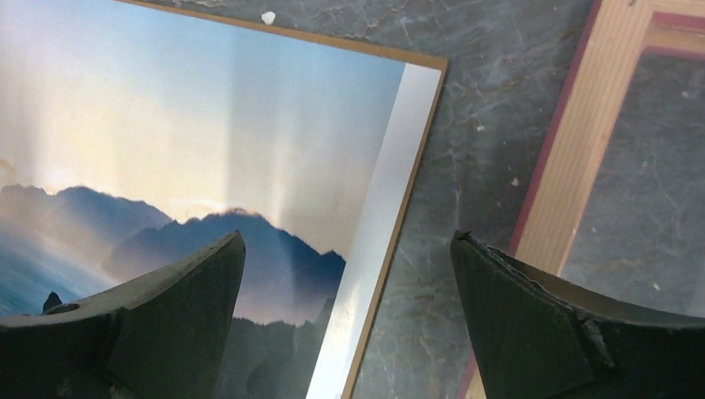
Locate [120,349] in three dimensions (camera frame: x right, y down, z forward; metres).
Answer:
(-0.044, 0.029, 0.069)

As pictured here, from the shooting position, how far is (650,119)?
0.440 feet

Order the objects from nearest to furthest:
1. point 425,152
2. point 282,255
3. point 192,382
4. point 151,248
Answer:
1. point 192,382
2. point 425,152
3. point 282,255
4. point 151,248

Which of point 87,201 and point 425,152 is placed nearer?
point 425,152

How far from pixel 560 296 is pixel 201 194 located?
16.7cm

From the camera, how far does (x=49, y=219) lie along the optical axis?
22.4cm

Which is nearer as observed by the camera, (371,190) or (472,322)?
(472,322)

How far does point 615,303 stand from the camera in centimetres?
7.8

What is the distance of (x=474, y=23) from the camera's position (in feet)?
0.491

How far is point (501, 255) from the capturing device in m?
0.114

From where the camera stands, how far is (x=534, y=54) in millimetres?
144

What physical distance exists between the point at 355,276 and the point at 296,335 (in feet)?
0.142

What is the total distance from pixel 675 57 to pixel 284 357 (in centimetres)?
20.3

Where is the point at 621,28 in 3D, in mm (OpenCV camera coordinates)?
(87, -55, 119)

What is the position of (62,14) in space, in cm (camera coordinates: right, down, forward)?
(-16.8, -10.8, 21.2)

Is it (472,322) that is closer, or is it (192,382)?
(192,382)

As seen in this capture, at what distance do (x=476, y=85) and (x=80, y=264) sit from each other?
0.239 m

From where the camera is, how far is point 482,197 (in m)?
0.152

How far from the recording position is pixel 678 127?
0.433ft

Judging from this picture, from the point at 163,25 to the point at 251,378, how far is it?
0.621 feet

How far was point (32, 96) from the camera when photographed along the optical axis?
22.3 cm

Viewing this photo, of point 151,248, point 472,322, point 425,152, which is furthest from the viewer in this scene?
point 151,248

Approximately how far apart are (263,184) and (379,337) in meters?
0.090
